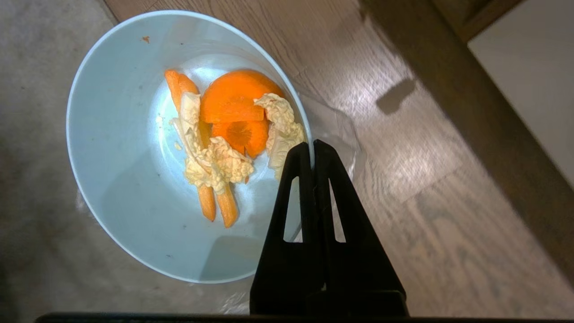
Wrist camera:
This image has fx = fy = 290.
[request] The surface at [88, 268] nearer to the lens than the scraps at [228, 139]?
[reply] no
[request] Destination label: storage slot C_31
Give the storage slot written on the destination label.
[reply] The storage slot is C_31.
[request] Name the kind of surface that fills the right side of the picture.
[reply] It is a brown surface with a wood grain.
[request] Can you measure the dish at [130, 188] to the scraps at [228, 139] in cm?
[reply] about 6.1 cm
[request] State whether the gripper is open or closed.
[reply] The gripper is closed, with its fingertips together.
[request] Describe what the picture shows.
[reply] A black gripper reaches to the rim of a round, pale blue container holding orange pieces that look like carrot and some crumpled, pale yellow leafy bits, with a wood-grained surface to the right and a grey one to the left.
